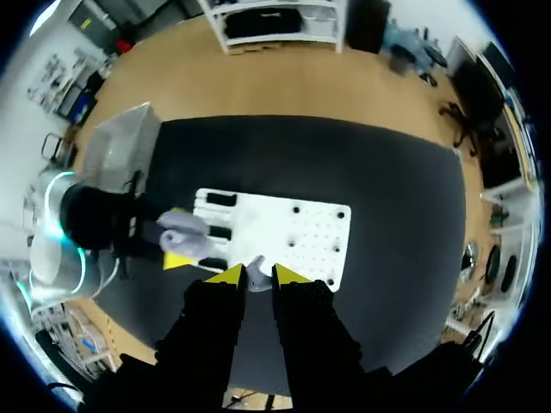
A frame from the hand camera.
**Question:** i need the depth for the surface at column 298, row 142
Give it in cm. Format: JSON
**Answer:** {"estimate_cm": 34.6}

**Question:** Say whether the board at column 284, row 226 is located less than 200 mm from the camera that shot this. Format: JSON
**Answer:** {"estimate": false}

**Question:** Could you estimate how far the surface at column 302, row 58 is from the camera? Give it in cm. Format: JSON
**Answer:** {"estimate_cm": 126.9}

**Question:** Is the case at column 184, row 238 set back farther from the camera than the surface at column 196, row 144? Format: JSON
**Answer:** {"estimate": false}

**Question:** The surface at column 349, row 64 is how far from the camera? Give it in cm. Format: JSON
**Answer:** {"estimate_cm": 118.5}

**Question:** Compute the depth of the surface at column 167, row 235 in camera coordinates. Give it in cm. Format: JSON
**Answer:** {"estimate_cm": 15.7}

